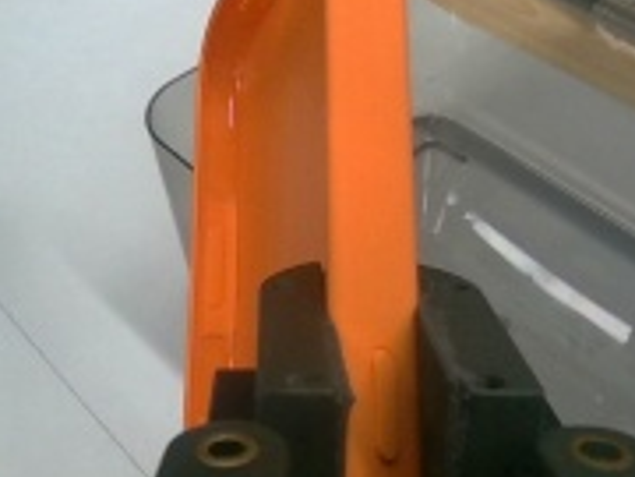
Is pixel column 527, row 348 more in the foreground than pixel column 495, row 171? yes
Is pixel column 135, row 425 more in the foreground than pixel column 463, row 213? yes
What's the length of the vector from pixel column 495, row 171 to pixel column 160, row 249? The Euclidean distance from pixel column 495, row 171 to pixel column 160, row 249 measures 16.3 centimetres.
